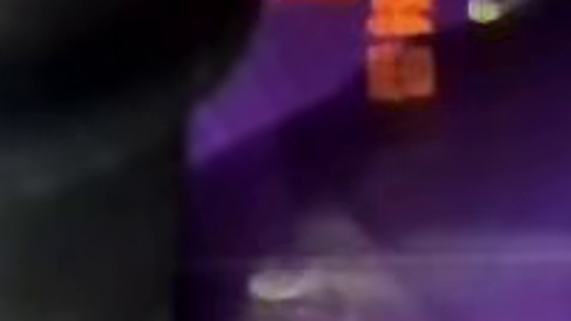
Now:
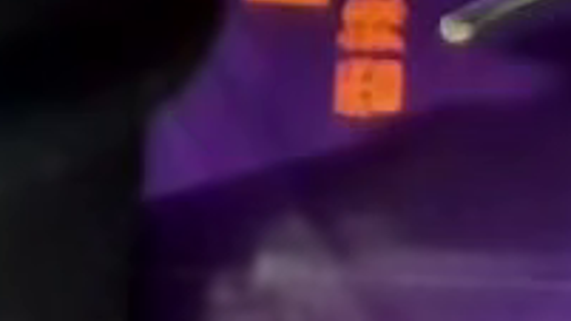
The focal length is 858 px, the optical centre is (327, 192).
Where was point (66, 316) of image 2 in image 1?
on the gripper
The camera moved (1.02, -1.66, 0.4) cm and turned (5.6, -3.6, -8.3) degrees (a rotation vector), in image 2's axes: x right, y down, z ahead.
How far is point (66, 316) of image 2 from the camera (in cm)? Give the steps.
Same point in image 1: it moves with the camera, so can't triangulate
Depth: about 6.2 cm
